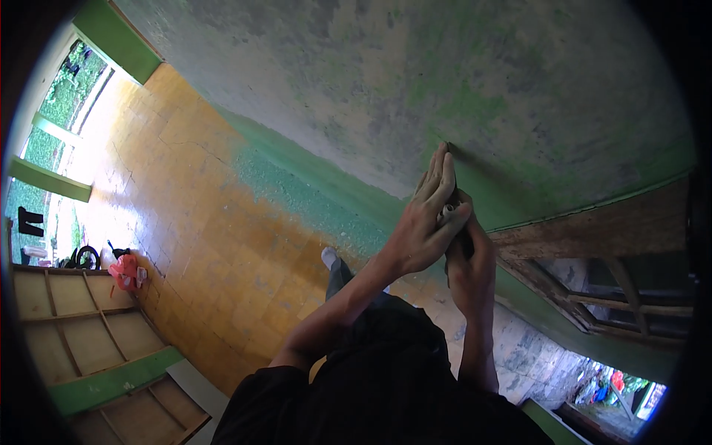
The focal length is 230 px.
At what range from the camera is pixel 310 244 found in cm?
148.6

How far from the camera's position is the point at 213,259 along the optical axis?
148.5 cm

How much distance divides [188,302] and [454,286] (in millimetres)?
1993

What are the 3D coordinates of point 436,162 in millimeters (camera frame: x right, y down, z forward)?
(107, -83, 284)

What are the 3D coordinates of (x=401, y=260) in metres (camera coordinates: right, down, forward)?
(0.056, 0.045, 0.274)

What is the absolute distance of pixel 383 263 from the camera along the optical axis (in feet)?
0.942

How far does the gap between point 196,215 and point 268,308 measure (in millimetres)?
933

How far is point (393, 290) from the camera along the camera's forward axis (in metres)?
1.348

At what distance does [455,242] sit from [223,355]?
1891 mm

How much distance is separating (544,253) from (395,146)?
0.378m

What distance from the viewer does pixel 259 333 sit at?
4.636 ft

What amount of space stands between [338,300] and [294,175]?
54.68 inches

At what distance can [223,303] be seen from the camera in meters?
1.439

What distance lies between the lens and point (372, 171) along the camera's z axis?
0.570 metres

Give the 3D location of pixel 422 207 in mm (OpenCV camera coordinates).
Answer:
(78, -20, 260)

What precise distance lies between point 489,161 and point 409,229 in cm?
14.0

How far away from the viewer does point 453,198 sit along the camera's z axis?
0.267 m

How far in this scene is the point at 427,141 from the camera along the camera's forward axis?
1.003 feet
